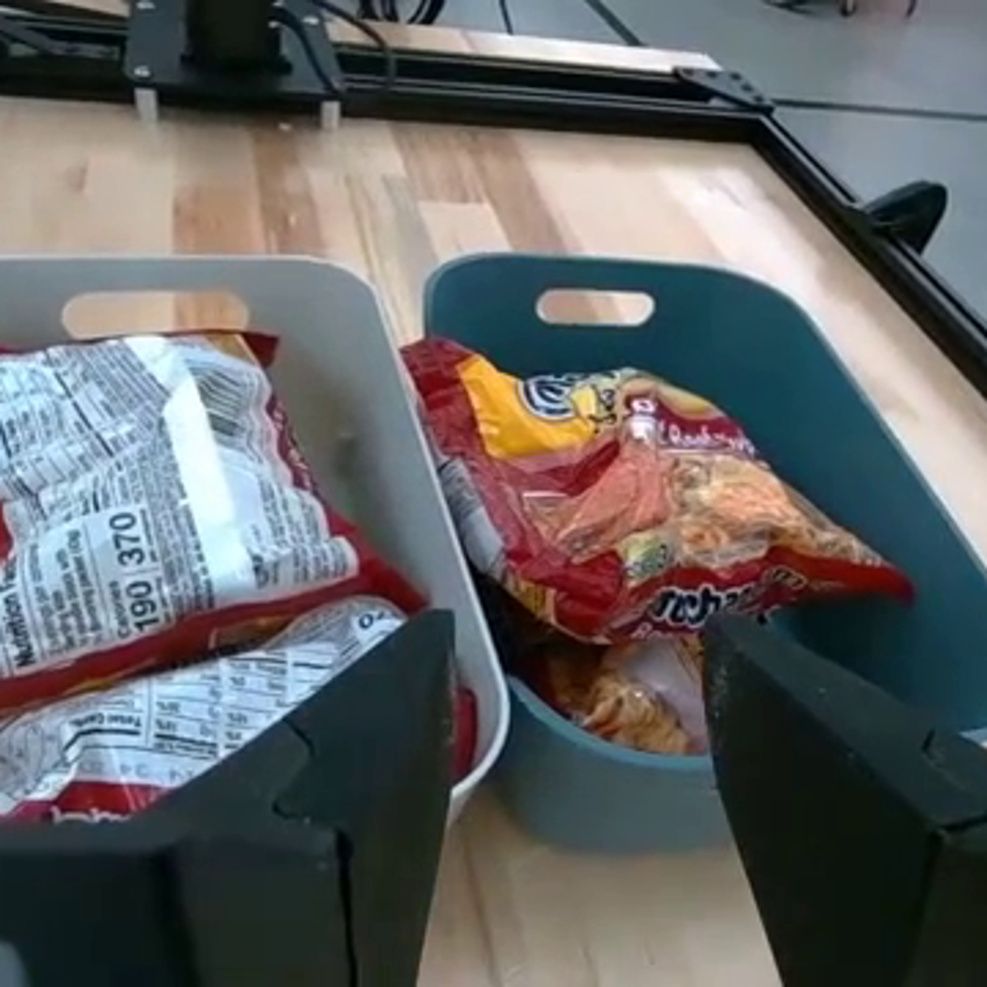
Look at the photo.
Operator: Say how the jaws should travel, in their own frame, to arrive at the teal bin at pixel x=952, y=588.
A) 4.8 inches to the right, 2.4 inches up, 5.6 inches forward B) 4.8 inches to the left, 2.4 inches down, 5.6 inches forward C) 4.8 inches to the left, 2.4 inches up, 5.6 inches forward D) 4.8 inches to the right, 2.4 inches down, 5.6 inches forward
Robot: D) 4.8 inches to the right, 2.4 inches down, 5.6 inches forward
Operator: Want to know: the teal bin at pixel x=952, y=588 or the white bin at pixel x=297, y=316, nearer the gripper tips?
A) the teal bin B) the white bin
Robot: A) the teal bin
